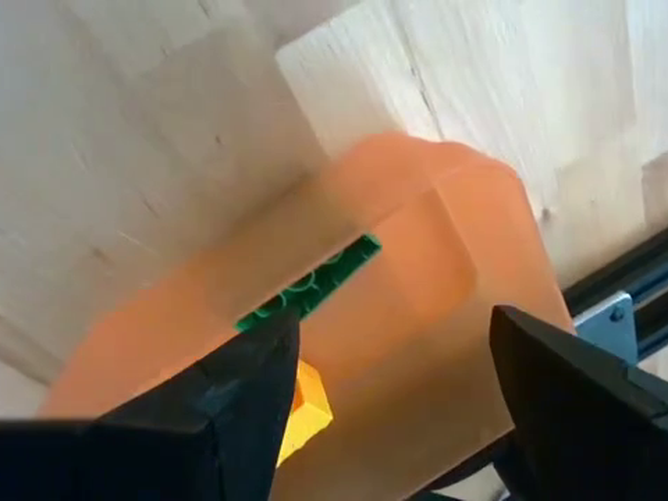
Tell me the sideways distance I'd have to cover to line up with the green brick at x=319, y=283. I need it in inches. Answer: 1.0 to the left
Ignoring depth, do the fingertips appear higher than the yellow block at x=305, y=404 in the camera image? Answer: yes
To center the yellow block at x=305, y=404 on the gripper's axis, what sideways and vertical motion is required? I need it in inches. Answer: 1.4 to the left; 3.0 down
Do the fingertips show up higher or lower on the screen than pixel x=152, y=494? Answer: higher
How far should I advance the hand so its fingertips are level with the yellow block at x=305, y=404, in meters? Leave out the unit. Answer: 0.066
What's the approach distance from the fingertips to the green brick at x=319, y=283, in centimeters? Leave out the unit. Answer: 5.6
